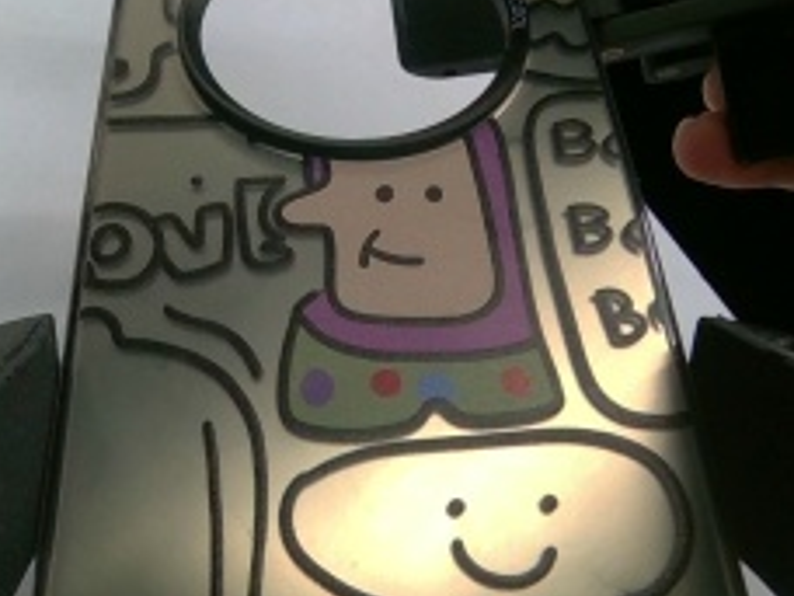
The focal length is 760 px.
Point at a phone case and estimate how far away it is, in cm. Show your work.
Position in the image: (388, 566)
Edges: (67, 348), (677, 348)
Apparent span = 677 - 67 = 610 px
Physical span: about 7.5 cm
Depth = focal length * physical span / apparent span = 760 * 7.5 / 610 = 9.3 cm
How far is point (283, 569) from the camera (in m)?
0.088
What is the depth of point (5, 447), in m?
0.082
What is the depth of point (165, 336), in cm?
9.8
